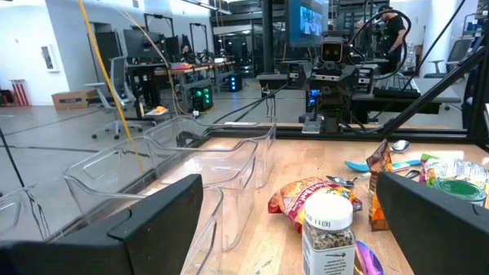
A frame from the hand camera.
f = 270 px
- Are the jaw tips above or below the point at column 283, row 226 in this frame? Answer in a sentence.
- In the frame, the jaw tips are above the point at column 283, row 226.
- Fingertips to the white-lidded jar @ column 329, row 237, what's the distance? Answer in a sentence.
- From the end effector fingertips to the white-lidded jar @ column 329, row 237 it is 16 cm.
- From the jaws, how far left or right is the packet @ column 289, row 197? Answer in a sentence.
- The left/right displacement of the packet @ column 289, row 197 relative to the tool tip is 3 cm to the right.
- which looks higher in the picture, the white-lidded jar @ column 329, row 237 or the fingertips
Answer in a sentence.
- The fingertips are higher in the picture.
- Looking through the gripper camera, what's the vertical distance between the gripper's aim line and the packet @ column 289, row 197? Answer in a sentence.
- For the arm to point straight at the packet @ column 289, row 197, its up/down shift in the gripper's own frame is 18 cm down.
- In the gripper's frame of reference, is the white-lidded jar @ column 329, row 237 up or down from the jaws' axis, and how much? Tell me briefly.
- It's 11 cm down in the gripper's frame.
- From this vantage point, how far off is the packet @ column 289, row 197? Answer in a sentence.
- The distance from the camera to the packet @ column 289, row 197 is 41 cm.
